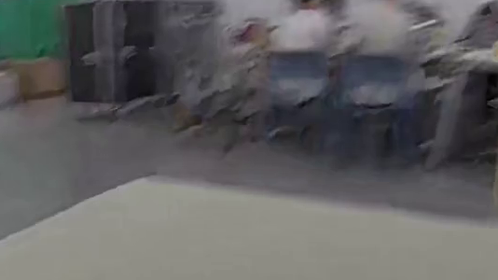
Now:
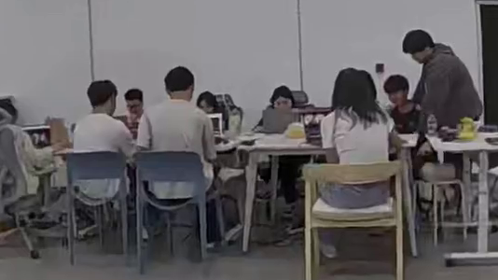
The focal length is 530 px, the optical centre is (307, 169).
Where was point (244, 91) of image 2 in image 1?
[450, 6]
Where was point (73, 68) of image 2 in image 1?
out of view
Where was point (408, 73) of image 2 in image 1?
out of view
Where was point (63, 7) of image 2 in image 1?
out of view
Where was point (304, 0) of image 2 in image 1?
out of view
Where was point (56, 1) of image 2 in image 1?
out of view
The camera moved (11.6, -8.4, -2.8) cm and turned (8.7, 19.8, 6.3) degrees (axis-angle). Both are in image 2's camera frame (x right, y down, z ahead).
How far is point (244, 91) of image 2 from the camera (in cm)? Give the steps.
Same point in image 1: (450, 6)
Lens distortion: too large to triangulate
Depth ≈ 603.8 cm
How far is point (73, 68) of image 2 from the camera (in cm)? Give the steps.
Same point in image 1: out of view, so can't triangulate
Depth ≈ 609.7 cm
